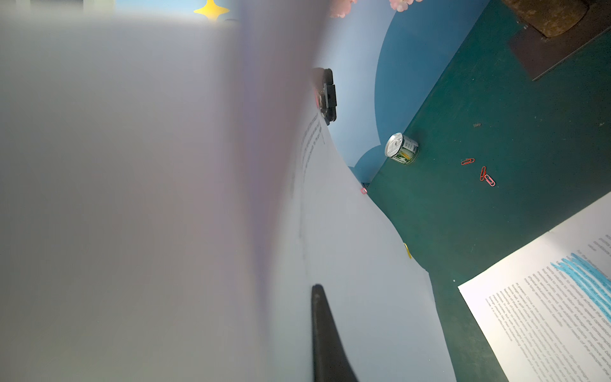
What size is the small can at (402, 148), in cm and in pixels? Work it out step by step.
Real span ≈ 9.2 cm
Edge pixels: (388, 141), (416, 156)
Apparent span = sqrt((416 - 388)^2 + (156 - 141)^2) = 32 px
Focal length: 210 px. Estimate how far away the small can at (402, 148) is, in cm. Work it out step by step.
Depth = focal length * real span / apparent span = 210 * 9.2 / 32 = 60.4 cm
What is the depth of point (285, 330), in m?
0.07
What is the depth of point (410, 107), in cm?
71.9
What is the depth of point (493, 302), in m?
0.34
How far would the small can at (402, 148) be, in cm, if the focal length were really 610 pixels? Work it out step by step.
Depth = focal length * real span / apparent span = 610 * 9.2 / 32 = 175.4 cm
